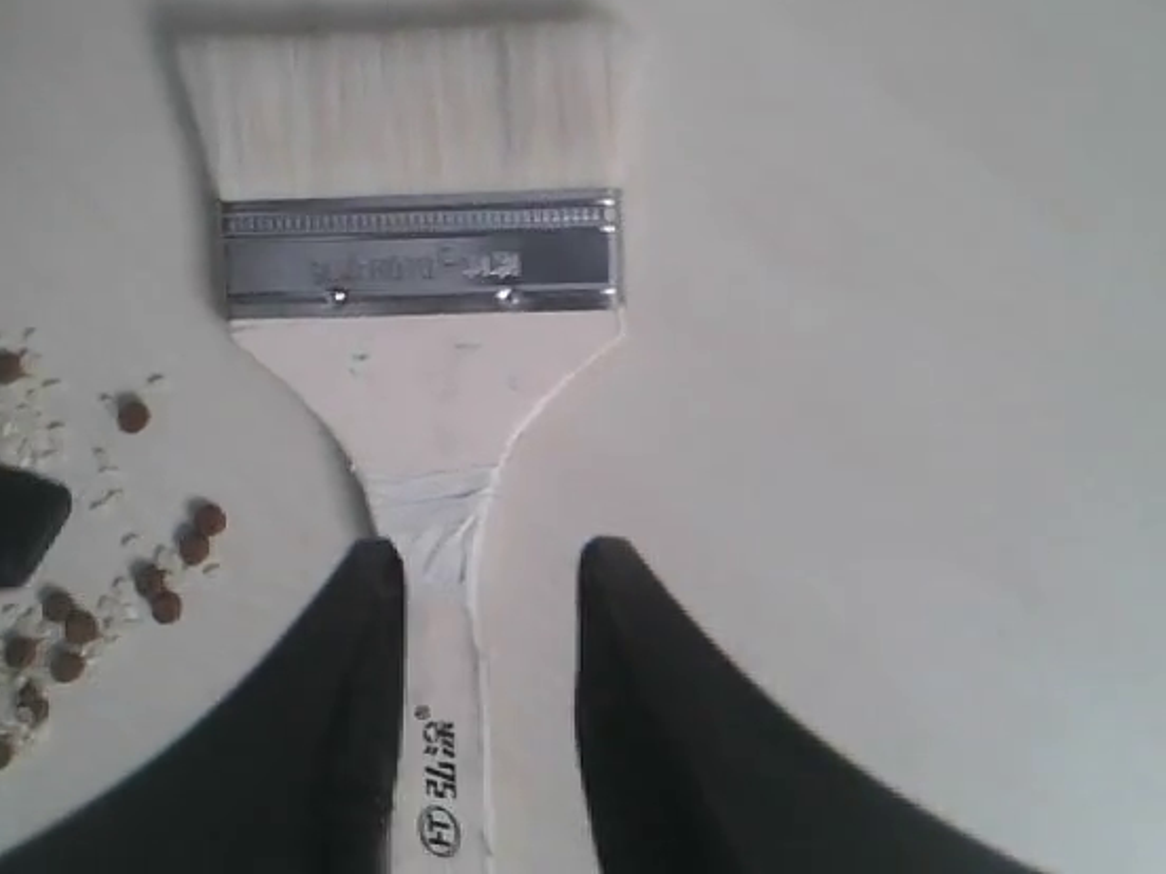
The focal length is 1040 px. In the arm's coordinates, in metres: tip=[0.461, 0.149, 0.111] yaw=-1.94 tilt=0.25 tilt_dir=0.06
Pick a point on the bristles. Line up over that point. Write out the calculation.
Bristles: pixel (408, 104)
Where the gripper would land: (534, 383)
Error right in the picture ≈ -0.033 m
Error up in the picture ≈ 0.068 m
Picture right, in the arm's axes = (cos(yaw), sin(yaw)) = (cos(-1.94), sin(-1.94)) = (-0.361, -0.933)
Picture up, in the arm's axes = (-sin(yaw), cos(yaw)) = (0.933, -0.361)
Move = error right × picture right + error up × picture up = -0.033 × (-0.361, -0.933) + 0.068 × (0.933, -0.361) = (0.075, 0.006) m
Goal = tip + move = (0.461, 0.149) + (0.075, 0.006) = (0.536, 0.155) m
Distance to move = √(0.075² + 0.006²) = 0.075 m
Lined up before the move (within 0.02 m)? 0.075 ≥ 0.02, so no
